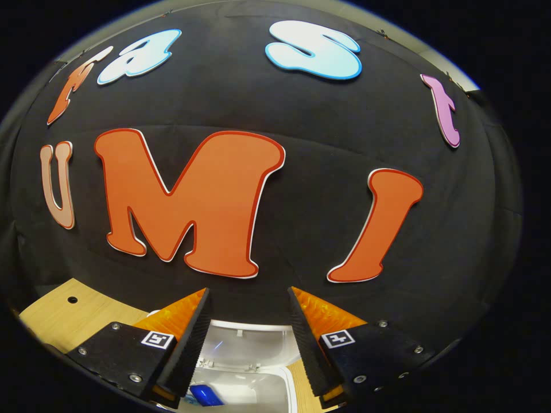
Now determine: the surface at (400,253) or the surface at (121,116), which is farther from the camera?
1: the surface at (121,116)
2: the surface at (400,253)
2
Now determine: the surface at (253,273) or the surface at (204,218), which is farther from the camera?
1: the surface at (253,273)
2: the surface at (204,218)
1
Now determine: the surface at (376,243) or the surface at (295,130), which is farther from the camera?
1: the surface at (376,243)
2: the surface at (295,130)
1
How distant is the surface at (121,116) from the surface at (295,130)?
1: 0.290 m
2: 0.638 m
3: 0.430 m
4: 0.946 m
1
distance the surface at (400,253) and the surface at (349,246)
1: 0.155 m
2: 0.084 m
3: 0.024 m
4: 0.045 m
1
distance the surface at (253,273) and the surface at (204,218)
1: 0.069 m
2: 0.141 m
2
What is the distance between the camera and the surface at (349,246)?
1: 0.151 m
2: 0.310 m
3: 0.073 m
2
